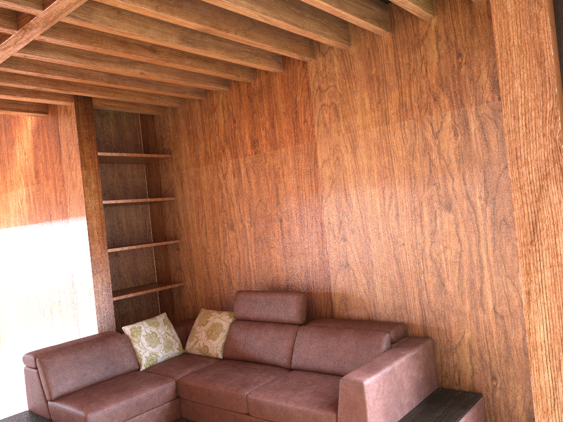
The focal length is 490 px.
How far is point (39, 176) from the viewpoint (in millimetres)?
4123

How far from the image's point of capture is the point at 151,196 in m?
4.55

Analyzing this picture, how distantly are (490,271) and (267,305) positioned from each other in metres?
1.48

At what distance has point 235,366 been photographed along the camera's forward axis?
126 inches

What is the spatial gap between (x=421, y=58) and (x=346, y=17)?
0.52 m

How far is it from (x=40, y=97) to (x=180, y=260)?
1.71 metres

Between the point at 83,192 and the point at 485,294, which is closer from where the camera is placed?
the point at 485,294

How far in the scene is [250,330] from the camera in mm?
3384

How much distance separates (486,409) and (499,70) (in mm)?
2293

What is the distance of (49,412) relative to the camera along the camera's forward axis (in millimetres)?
2997

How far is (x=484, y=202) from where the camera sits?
2623 mm

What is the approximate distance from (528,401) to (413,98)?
1766 mm

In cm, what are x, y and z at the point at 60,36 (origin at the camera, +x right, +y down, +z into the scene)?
(-118, -91, 251)

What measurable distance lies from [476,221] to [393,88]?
3.02ft

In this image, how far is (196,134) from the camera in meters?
4.08

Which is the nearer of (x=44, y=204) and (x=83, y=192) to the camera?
(x=83, y=192)

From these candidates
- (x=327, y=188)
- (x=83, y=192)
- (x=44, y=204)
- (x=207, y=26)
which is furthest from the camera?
(x=44, y=204)

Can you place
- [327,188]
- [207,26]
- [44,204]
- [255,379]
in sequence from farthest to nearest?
[44,204], [327,188], [255,379], [207,26]

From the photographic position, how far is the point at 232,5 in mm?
2316

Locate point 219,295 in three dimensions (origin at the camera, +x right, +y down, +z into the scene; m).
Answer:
(-0.58, 0.68, 4.03)

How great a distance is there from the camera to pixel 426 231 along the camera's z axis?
2842 millimetres

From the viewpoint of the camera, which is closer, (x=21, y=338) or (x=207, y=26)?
(x=207, y=26)

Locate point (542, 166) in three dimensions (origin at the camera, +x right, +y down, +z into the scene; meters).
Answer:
(0.48, -0.09, 0.93)
